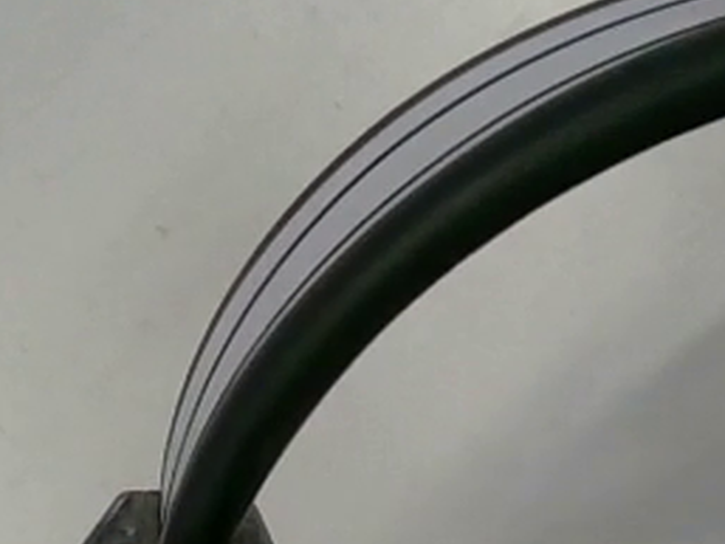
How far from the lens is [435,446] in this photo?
1.120 ft

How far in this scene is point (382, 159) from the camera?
0.123 metres

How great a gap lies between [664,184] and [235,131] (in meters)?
0.129

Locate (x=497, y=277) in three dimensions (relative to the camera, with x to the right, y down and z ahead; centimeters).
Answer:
(3.9, 0.2, 33.6)

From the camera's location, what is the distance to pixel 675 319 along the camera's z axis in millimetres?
324

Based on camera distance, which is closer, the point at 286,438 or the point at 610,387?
the point at 286,438

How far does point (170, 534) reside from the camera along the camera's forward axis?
0.343 ft

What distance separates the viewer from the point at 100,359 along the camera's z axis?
0.368 metres

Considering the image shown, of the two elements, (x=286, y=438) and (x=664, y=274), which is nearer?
(x=286, y=438)

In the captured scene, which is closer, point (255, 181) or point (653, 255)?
point (653, 255)

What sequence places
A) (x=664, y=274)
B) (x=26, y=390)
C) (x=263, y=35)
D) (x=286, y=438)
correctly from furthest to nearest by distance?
1. (x=26, y=390)
2. (x=263, y=35)
3. (x=664, y=274)
4. (x=286, y=438)

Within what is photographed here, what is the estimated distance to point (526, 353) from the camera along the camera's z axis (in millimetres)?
335

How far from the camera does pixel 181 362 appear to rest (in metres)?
0.361

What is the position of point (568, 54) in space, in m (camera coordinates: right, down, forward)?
(0.020, -0.021, 0.114)

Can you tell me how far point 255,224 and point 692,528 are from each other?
0.159 m

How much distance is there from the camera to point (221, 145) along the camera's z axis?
0.356 m

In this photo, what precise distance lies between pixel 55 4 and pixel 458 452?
19.7cm

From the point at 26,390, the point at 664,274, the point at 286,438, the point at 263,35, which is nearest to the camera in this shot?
the point at 286,438

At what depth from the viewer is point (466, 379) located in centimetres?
33.9

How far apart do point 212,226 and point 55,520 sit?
118 millimetres

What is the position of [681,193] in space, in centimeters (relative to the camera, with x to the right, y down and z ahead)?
(8.8, -2.1, 32.4)

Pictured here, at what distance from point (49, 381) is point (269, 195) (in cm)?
10.1
